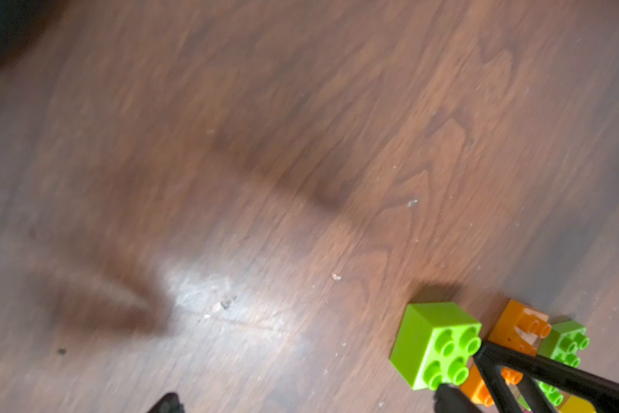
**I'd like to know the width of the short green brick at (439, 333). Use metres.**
Roughly 0.037 metres.

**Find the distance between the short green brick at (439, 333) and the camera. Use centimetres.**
Depth: 15.4 centimetres.

